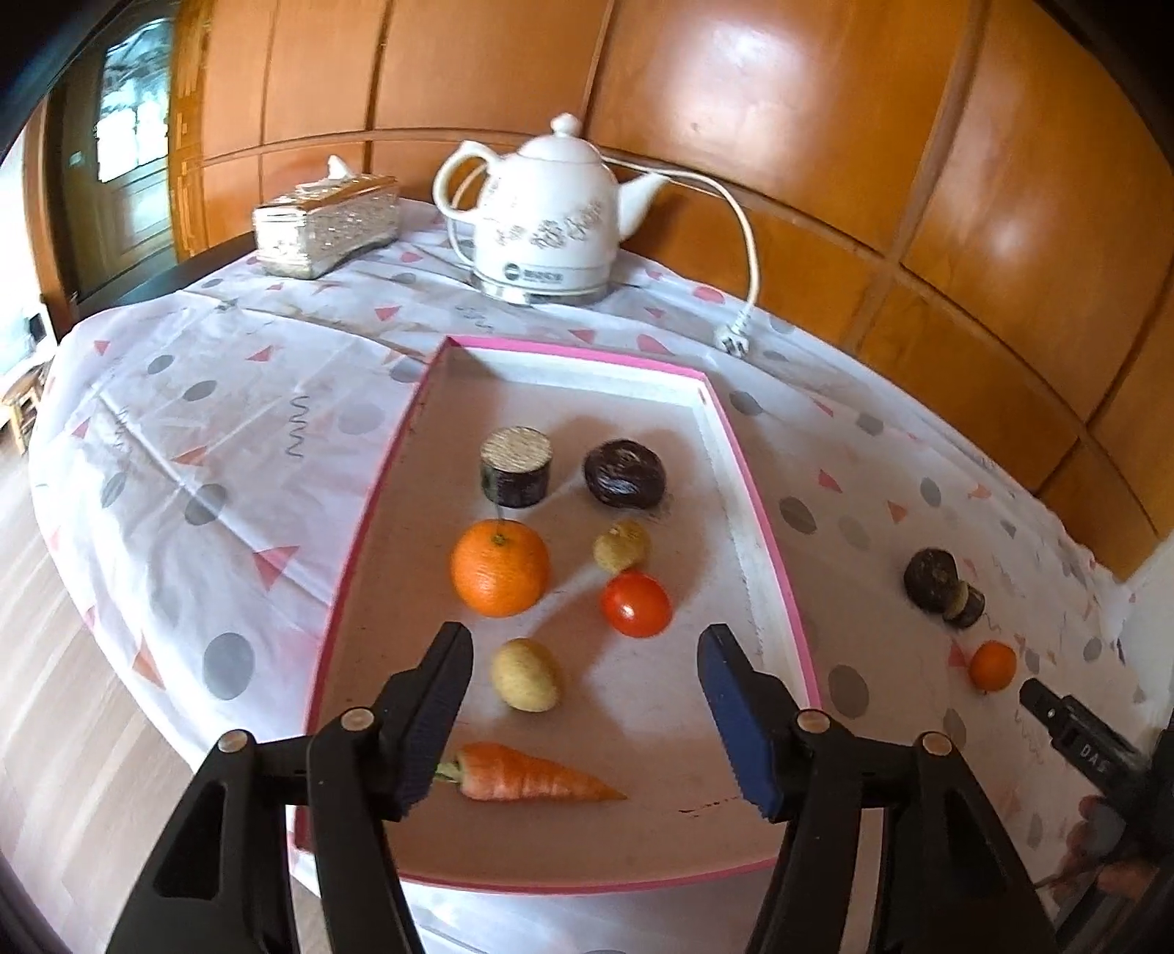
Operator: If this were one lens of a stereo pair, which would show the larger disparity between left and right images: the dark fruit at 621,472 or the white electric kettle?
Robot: the dark fruit
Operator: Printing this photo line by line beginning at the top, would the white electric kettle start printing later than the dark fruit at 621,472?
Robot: no
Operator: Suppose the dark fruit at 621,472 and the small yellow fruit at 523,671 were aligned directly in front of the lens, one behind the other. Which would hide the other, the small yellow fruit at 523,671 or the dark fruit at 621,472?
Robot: the small yellow fruit
